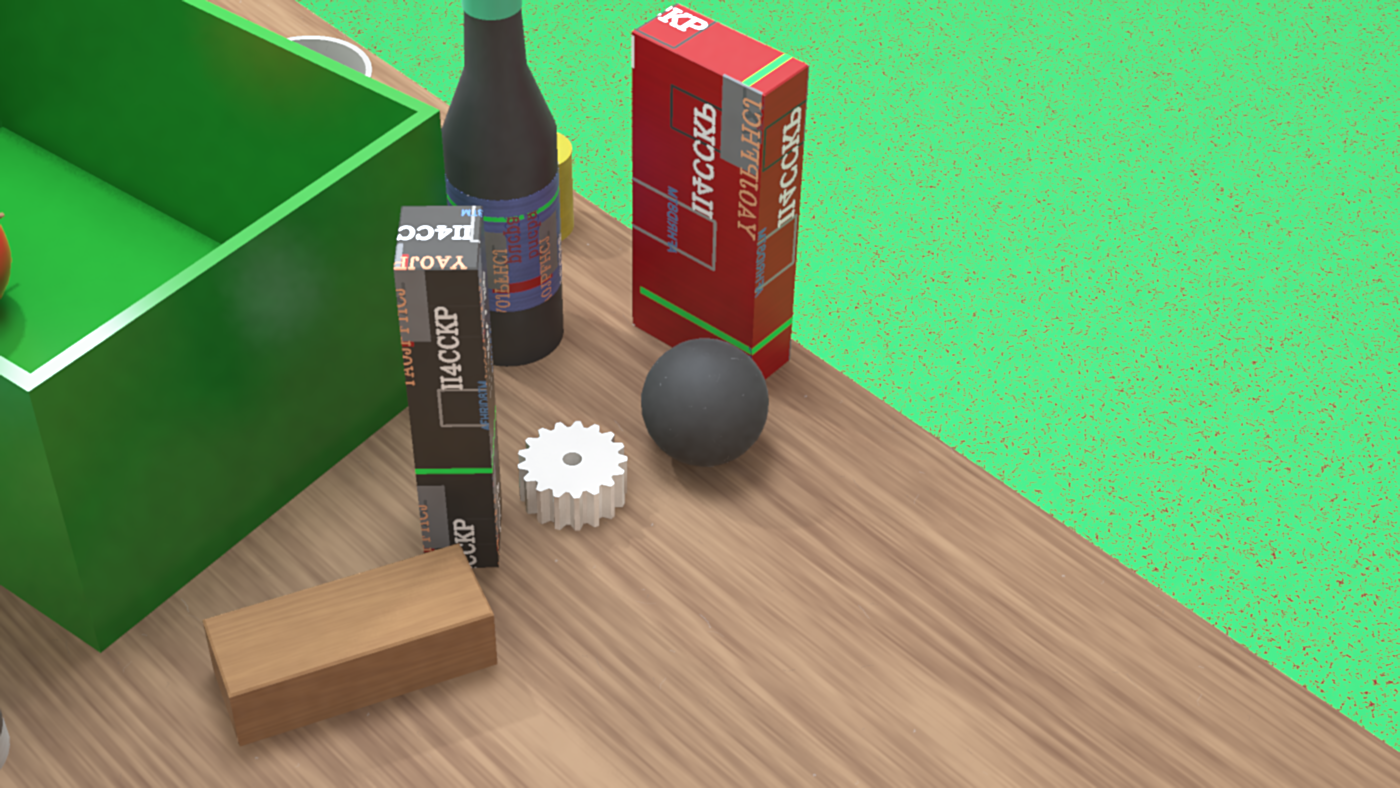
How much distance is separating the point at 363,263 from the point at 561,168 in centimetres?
19.6

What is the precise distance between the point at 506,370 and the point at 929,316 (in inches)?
51.58

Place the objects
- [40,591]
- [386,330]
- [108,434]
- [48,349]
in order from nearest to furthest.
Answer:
[108,434] → [40,591] → [386,330] → [48,349]

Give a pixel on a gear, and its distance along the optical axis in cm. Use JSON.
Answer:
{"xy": [572, 475], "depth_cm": 103.4}

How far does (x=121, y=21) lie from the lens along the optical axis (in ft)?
3.71

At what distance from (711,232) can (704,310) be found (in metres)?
0.06

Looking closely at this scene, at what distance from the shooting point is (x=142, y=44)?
3.710 feet

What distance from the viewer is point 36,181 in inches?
48.80

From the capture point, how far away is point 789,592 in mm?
1010

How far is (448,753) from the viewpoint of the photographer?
93.4 centimetres

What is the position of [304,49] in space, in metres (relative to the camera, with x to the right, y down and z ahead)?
(-0.204, -0.178, 1.052)

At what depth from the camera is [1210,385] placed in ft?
7.55

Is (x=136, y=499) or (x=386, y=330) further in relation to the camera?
(x=386, y=330)

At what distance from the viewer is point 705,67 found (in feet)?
3.29

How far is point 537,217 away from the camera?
42.03 inches

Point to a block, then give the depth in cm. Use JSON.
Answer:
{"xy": [350, 643], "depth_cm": 93.2}

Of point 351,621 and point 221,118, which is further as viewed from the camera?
point 221,118

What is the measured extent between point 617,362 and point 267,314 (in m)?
0.23

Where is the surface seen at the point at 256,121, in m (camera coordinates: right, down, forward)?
(-0.240, -0.148, 1.105)
